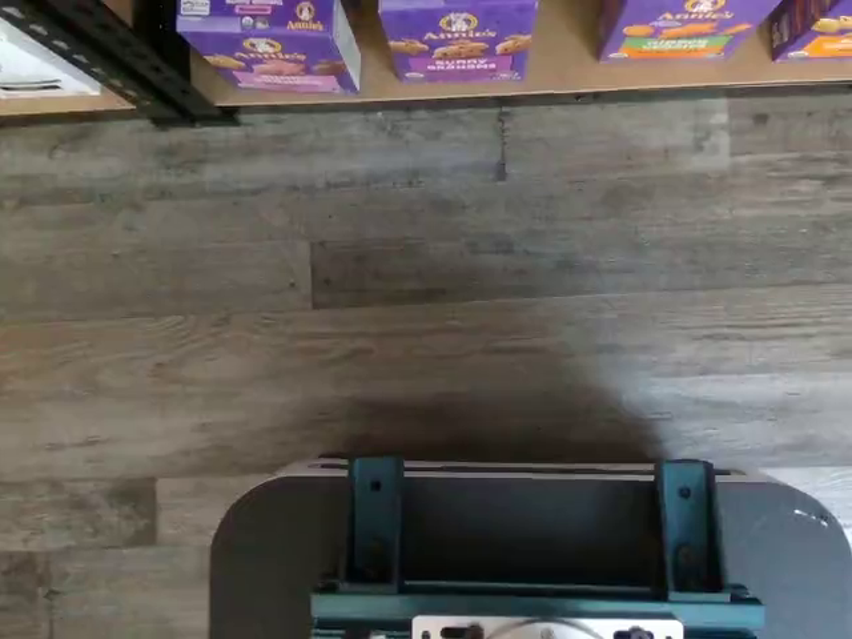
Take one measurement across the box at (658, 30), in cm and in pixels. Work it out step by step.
Real span ≈ 14.7 cm
Edge pixels: (602, 30), (755, 30)
Span in pixels = 755 − 602 = 153 px
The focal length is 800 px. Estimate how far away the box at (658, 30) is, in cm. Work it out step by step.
Depth = focal length × real span ÷ span in pixels = 800 × 14.7 ÷ 153 = 76.9 cm
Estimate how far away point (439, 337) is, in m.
0.963
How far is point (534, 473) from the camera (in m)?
0.661
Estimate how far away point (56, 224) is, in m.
0.993
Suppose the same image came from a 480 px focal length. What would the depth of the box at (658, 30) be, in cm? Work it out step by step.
Depth = focal length × real span ÷ span in pixels = 480 × 14.7 ÷ 153 = 46.1 cm
